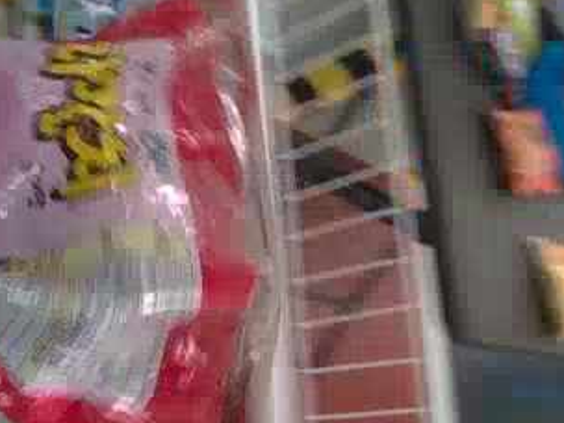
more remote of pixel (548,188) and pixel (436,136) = Pixel (548,188).
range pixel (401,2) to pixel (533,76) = 37 cm.
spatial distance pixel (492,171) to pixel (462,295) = 29 cm.
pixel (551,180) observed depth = 143 cm.
